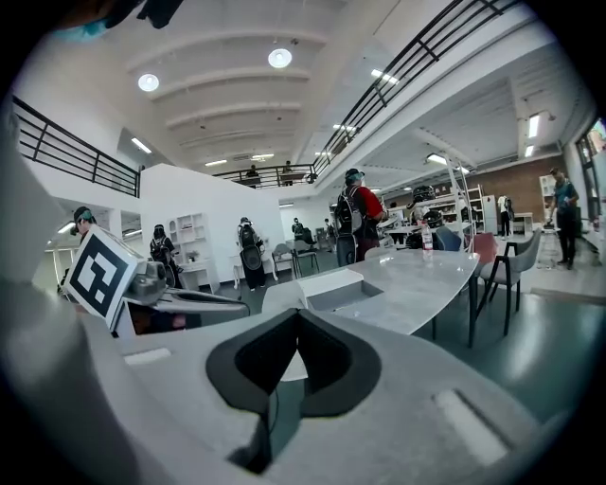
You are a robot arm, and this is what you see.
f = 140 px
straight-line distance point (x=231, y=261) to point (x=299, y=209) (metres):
3.21
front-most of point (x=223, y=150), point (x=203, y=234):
point (x=203, y=234)
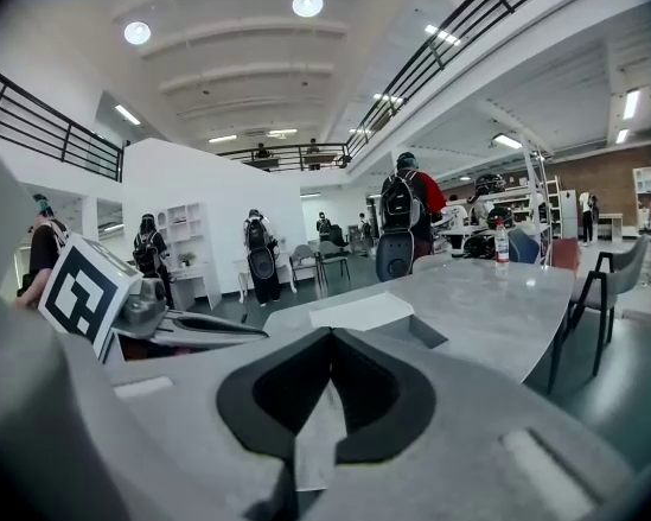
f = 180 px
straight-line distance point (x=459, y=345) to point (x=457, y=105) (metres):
2.63
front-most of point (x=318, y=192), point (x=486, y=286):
point (x=486, y=286)
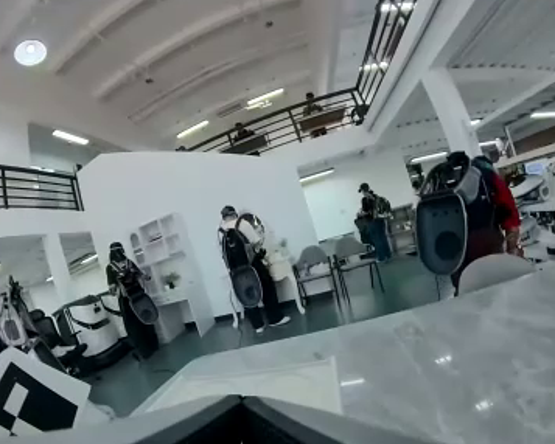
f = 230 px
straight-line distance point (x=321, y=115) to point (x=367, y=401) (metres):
5.30
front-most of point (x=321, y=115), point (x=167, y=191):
point (x=167, y=191)
